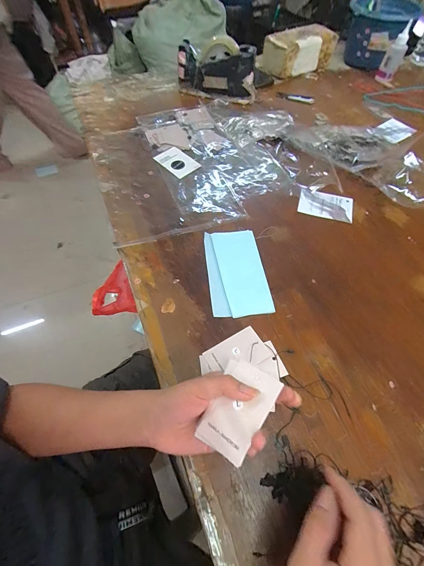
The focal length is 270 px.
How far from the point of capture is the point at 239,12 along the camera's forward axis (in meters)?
1.973

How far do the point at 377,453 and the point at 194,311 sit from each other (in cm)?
27.9

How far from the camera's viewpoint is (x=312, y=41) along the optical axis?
2.384ft

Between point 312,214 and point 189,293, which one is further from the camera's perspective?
point 312,214

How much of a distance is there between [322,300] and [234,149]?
1.295 feet

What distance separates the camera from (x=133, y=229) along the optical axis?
1.595ft

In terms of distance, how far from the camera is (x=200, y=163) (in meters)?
0.584

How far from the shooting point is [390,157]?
1.893ft

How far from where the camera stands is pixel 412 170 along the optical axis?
517mm

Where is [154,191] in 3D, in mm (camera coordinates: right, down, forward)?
(-114, -182, 535)

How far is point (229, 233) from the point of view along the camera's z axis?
47.5cm

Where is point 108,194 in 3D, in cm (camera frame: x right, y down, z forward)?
(-20.2, -17.4, 52.7)

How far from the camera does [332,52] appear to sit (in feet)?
2.609

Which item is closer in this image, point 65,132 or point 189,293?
point 189,293

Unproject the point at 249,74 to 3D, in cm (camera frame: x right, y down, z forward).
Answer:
(9.2, -51.1, 66.1)

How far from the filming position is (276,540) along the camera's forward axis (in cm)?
26.6

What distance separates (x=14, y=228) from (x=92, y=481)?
161.6cm

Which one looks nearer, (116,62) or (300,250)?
(300,250)

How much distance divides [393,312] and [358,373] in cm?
11.9

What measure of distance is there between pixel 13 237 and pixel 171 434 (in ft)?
5.706

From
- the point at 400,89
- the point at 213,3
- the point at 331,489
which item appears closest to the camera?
the point at 331,489

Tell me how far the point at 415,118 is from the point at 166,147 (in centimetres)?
63.2

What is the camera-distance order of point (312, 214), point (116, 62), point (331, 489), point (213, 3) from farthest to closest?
point (116, 62) > point (213, 3) > point (312, 214) > point (331, 489)
